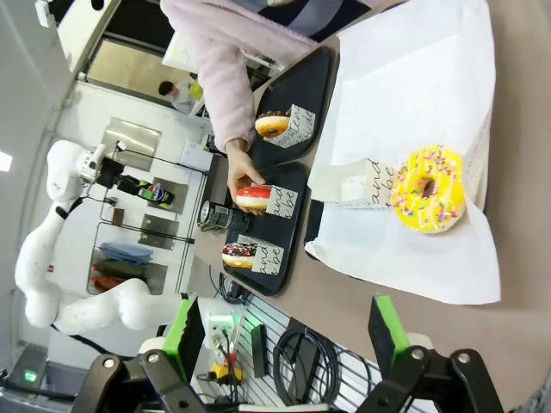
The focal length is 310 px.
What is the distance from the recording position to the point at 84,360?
3373mm

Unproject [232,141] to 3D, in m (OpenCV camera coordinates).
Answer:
(-0.098, -0.159, 0.679)

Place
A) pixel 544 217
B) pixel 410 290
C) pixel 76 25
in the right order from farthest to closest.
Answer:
pixel 76 25
pixel 410 290
pixel 544 217

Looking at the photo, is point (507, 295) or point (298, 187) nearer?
point (507, 295)

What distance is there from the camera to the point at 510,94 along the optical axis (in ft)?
0.81

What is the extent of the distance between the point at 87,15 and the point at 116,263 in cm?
334.3

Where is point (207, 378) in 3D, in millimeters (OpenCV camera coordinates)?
(-250, 599, 1000)

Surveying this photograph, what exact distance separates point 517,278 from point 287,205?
409 mm

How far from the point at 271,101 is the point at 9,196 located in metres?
3.52

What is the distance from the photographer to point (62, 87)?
3114 millimetres

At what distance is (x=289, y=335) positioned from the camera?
71.3cm

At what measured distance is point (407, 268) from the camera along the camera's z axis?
321 millimetres

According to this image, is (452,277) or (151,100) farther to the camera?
(151,100)

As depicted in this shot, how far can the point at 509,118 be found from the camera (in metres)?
0.25

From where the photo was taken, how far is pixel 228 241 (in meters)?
0.84

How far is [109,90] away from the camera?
3.54 metres

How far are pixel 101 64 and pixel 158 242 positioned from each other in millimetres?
2594
